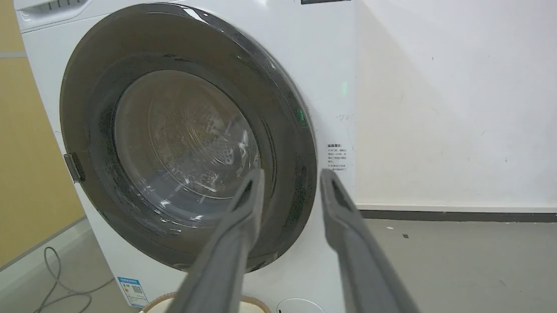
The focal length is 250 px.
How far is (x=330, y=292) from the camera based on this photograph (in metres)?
0.50

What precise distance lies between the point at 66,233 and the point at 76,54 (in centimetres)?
100.0

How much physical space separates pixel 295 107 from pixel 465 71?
2.238 ft

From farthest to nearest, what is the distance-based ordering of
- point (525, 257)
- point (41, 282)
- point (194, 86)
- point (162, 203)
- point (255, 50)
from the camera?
point (41, 282) → point (525, 257) → point (162, 203) → point (194, 86) → point (255, 50)

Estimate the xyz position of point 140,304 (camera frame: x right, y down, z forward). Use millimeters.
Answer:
(-384, 412, 665)

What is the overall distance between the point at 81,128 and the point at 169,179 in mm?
185

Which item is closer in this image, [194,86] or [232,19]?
[232,19]

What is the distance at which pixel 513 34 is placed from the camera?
65.7 cm

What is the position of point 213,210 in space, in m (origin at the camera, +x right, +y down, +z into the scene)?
(-0.138, 0.117, 0.525)

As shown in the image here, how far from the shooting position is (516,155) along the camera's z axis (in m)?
0.77

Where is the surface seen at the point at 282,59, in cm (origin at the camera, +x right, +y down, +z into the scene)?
(0.5, -14.3, 36.8)

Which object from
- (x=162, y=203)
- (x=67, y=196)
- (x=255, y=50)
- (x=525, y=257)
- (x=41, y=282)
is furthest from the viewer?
(x=67, y=196)

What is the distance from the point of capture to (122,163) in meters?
0.51

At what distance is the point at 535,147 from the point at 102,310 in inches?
57.70

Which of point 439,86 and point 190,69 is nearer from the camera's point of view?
point 190,69

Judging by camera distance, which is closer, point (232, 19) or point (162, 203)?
point (232, 19)

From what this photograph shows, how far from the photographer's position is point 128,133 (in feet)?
1.64

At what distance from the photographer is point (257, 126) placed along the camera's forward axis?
0.38 m

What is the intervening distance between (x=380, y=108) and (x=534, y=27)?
0.47 m

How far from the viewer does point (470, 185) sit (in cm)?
82.9

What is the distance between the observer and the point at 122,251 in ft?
1.95

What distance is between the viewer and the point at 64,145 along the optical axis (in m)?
0.48

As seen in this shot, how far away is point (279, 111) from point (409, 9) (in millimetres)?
621
